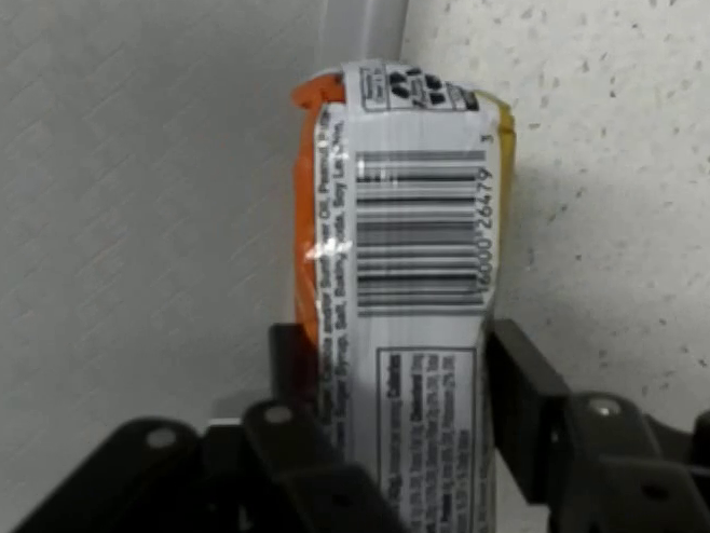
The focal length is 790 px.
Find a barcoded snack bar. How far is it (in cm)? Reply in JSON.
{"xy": [405, 152], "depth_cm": 15.2}
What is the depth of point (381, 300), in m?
0.156
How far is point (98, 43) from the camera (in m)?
0.228
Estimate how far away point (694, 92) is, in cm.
23.6
